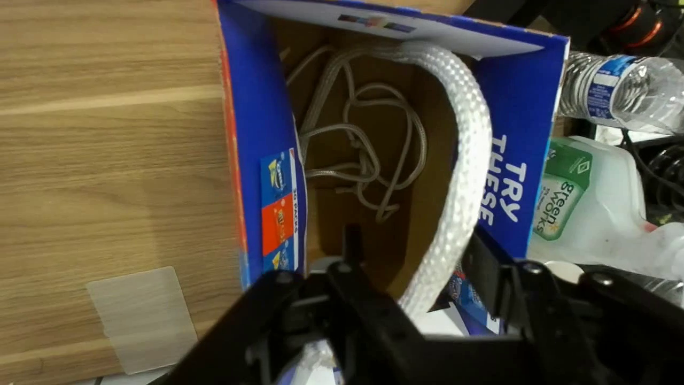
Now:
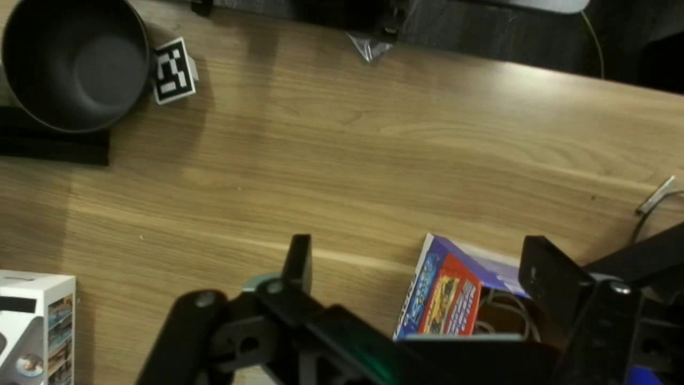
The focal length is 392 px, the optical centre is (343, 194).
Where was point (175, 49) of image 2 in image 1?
out of view
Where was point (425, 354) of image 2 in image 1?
on the gripper
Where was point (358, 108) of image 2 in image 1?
out of view
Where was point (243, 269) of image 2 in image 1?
[7, 156]
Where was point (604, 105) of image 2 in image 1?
out of view
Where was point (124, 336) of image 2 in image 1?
out of view
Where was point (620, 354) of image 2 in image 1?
on the gripper
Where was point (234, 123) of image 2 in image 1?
out of view
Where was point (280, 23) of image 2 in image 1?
out of view
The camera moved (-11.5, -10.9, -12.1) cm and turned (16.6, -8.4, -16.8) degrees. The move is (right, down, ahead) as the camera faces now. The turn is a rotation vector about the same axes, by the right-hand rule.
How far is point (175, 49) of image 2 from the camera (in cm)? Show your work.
In image 1: out of view, so can't triangulate
Depth by eye ≈ 48.5 cm
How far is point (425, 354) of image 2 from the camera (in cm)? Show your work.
In image 1: it moves with the camera, so can't triangulate
Depth by eye ≈ 8.9 cm
